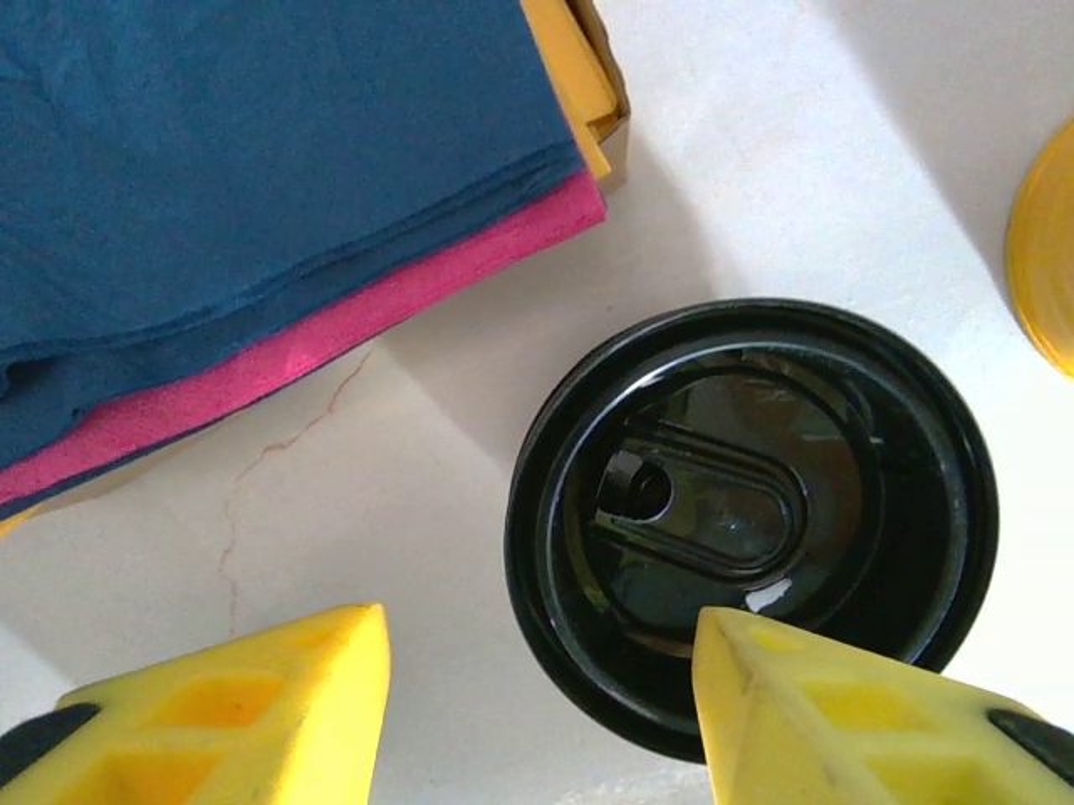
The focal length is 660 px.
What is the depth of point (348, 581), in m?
0.213
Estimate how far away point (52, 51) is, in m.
0.137
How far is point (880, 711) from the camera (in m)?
0.071
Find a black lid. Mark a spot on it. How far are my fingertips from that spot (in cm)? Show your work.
Where the fingertips would meet: pixel (543, 638), depth ~ 9.4 cm
Black lid: pixel (747, 520), depth ~ 13.6 cm
Ahead = object depth - fingertip depth = 13.6 - 9.4 = 4.2 cm
Right of the fingertips ~ 4.3 cm
Down from the fingertips ~ -0.9 cm
Straight-line distance = sqrt(ahead**2 + right**2 + down**2) = sqrt(4.2**2 + 4.3**2 + (-0.9)**2) = 6.1 cm
